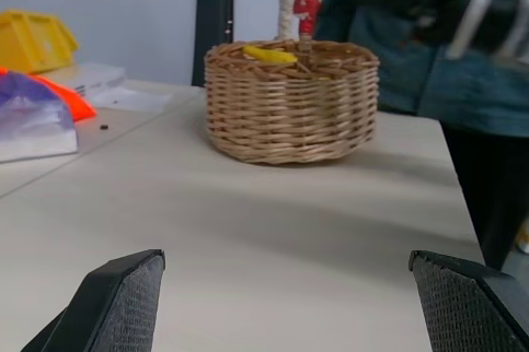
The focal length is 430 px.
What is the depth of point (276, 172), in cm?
43.8
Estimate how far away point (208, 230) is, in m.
0.327
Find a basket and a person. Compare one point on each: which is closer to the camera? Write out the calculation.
Basket: at (292, 101), depth ≈ 42.4 cm
Person: at (423, 58), depth ≈ 71.5 cm
Depths: 42.4 < 71.5
Answer: basket
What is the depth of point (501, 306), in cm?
7.0
